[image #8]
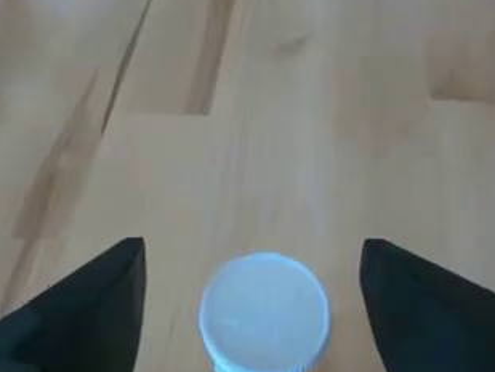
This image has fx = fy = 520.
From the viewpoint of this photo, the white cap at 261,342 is 0.104m away.
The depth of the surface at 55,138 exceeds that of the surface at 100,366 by 0.139m.
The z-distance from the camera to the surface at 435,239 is 0.177m.
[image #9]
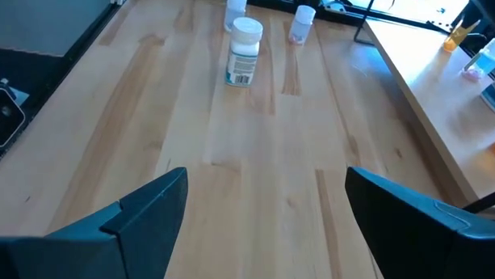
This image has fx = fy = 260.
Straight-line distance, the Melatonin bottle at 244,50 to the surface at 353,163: 0.199m.
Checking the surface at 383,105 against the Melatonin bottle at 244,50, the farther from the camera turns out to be the surface at 383,105.
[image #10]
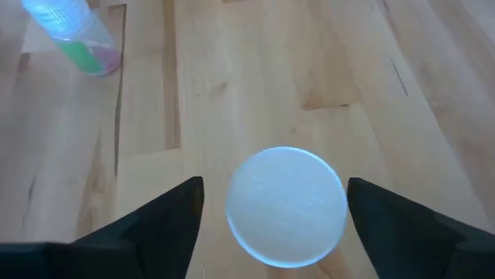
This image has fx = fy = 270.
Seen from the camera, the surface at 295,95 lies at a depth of 0.195m.
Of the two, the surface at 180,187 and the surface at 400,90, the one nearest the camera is the surface at 180,187.
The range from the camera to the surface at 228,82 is 0.204m.
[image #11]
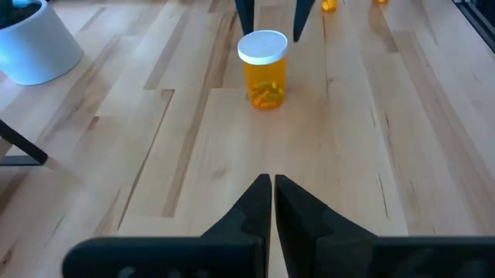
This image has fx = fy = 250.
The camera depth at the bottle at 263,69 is 0.223m.
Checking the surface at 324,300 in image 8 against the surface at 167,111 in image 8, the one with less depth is the surface at 324,300 in image 8.
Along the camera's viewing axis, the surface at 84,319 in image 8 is 0.069m out.
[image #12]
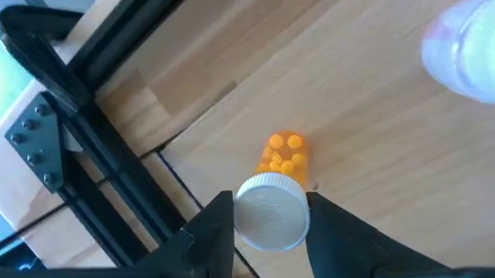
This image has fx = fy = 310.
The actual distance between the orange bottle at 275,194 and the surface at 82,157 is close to 0.210m.
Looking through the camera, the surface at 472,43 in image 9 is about 0.513m away.
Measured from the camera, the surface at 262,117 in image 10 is 0.189m away.
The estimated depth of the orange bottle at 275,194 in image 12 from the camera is 0.098m.
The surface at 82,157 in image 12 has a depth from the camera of 0.248m.
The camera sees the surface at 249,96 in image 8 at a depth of 0.219m.
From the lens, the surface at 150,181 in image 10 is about 0.174m away.
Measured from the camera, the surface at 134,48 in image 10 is 0.222m away.
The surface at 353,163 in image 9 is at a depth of 0.326m.
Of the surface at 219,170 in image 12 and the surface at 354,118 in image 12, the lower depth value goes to the surface at 354,118 in image 12.
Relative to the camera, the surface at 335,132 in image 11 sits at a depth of 0.236m.
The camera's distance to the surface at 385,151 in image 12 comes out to 0.159m.
